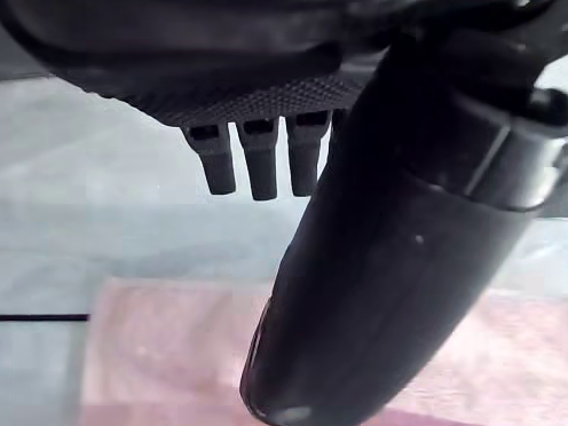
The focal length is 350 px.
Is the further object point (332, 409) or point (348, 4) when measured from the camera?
point (332, 409)

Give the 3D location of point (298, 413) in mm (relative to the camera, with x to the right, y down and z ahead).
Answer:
(3, 45, 76)

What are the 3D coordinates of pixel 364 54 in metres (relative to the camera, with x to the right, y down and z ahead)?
(0.013, -0.026, 0.058)

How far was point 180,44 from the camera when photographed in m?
0.053

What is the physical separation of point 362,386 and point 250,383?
1.22 inches

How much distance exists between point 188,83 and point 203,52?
0.012m

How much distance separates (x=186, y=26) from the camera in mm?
50

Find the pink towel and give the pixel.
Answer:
(156, 376)

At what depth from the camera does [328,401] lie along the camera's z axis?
73 millimetres

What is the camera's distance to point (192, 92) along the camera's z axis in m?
0.070

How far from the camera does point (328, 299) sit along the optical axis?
0.064 metres

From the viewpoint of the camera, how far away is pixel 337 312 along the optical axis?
63 mm

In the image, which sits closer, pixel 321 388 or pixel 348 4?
pixel 348 4

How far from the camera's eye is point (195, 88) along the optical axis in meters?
0.068

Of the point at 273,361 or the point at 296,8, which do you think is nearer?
the point at 296,8

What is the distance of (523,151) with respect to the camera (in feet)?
0.145

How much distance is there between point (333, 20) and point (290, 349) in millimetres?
61

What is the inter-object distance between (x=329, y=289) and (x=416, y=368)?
1.05 inches
